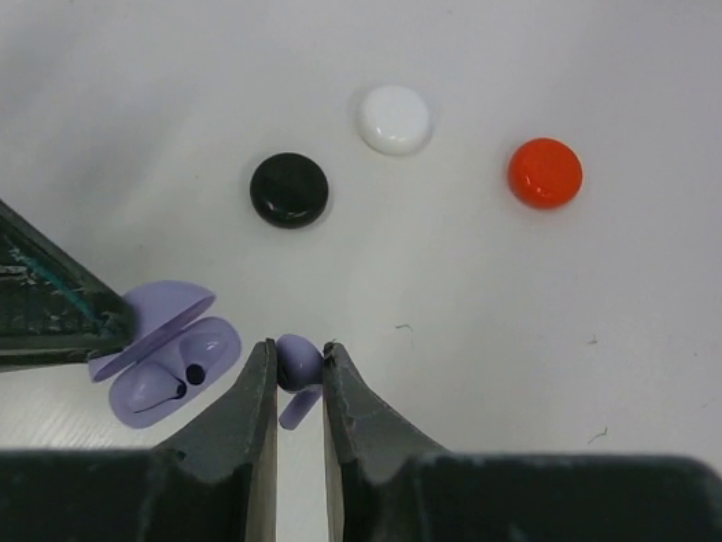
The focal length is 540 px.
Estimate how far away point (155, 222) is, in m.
0.329
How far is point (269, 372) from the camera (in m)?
0.118
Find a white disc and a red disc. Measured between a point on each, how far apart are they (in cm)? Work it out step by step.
White disc: pixel (394, 117), depth ≈ 35.1 cm
Red disc: pixel (545, 174), depth ≈ 35.1 cm
Offset across the image ≈ 10.6 cm
Depth offset = 35.1 - 35.1 = 0.0 cm
Distance = √(offset across the image² + depth offset²) = √(10.6² + 0.0²) = 10.6 cm
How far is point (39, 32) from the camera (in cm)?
35.7
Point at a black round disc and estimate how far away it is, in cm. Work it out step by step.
Location: (290, 190)
Edge pixels: (250, 190), (328, 190)
Apparent size = 328 - 250 = 78 px
Real size ≈ 4.8 cm
Depth = focal length · real size / apparent size = 540 · 4.8 / 78 = 33.2 cm
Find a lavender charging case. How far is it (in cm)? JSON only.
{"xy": [166, 358], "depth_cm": 17.3}
